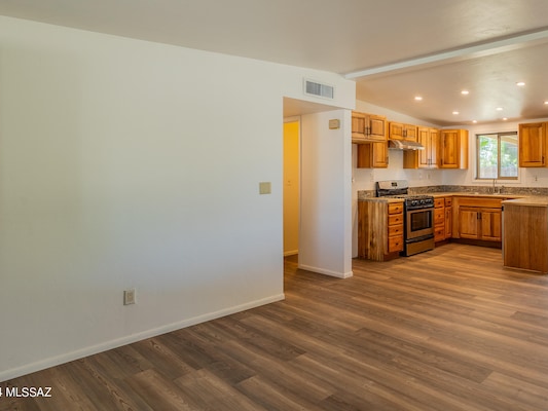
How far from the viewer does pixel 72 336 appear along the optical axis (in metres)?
3.01

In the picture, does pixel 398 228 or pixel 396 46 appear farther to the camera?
pixel 398 228

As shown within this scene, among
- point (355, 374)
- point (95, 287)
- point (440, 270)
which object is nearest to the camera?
point (355, 374)

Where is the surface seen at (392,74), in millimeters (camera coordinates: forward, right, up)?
(4536, 1366, 1512)

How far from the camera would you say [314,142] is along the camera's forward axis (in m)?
5.35

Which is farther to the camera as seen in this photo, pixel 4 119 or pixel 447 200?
pixel 447 200

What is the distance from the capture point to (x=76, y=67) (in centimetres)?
298

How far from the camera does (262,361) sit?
2870 mm

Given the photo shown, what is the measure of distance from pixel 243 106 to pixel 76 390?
268 centimetres

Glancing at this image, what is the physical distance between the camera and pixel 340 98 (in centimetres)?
488

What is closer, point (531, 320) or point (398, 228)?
point (531, 320)

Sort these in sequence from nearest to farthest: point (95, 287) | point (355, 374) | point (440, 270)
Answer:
point (355, 374) → point (95, 287) → point (440, 270)

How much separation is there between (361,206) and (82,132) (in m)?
4.32

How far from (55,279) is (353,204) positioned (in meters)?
4.36

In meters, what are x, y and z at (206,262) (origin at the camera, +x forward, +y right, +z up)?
(3.71, -0.62, -0.52)

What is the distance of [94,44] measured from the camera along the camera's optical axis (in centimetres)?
305

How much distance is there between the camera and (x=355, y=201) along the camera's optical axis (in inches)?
247

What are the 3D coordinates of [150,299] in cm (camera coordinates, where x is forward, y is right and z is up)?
(339, -102, -78)

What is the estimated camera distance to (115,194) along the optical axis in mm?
3167

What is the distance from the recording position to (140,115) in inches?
129

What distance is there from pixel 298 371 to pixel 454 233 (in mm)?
5946

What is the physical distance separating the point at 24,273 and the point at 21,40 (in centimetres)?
157

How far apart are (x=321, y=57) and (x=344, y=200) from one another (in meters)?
1.82
